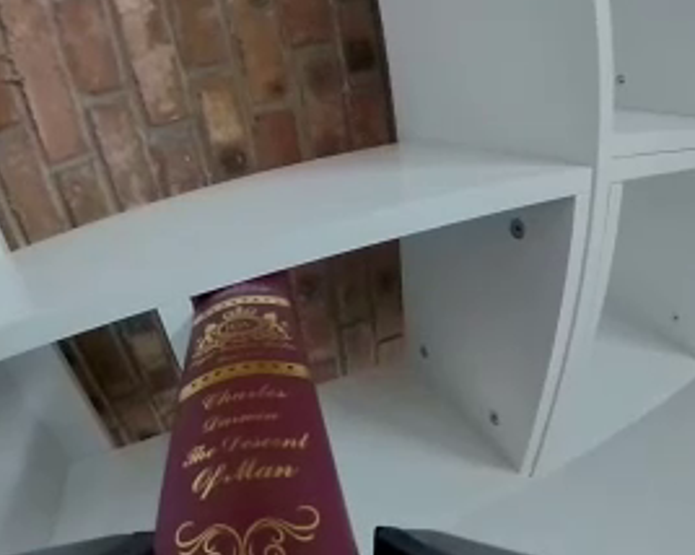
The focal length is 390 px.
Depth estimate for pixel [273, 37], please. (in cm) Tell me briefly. The depth is 40.8 cm.
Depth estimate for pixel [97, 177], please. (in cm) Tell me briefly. The depth is 37.6 cm.
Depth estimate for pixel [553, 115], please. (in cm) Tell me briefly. The depth is 24.5 cm.
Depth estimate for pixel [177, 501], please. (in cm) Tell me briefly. The depth is 6.9 cm.
